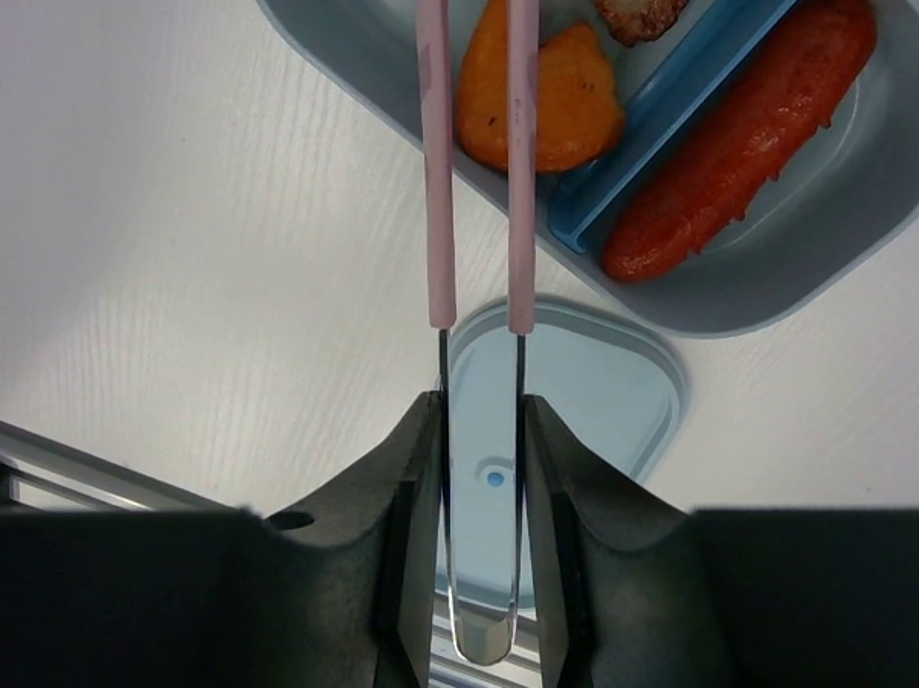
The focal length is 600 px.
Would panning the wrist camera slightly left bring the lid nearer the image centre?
no

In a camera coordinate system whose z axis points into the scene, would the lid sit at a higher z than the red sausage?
yes

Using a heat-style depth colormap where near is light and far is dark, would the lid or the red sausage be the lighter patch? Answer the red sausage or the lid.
the red sausage

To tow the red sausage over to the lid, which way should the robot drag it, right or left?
left

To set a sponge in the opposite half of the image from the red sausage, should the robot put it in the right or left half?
left

